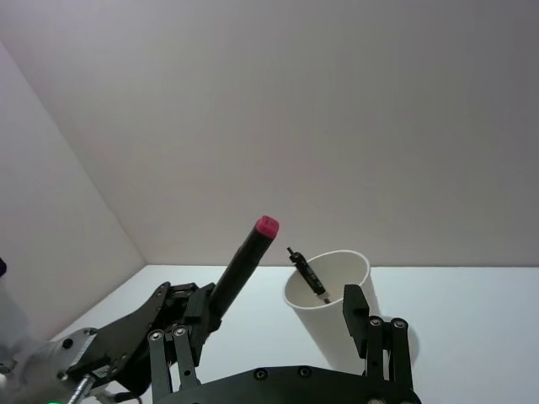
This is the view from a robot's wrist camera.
How much jaw opening does the pen require?
1.5 centimeters
Which one is closer up, the pen or the cup?
Options: the cup | the pen
the pen
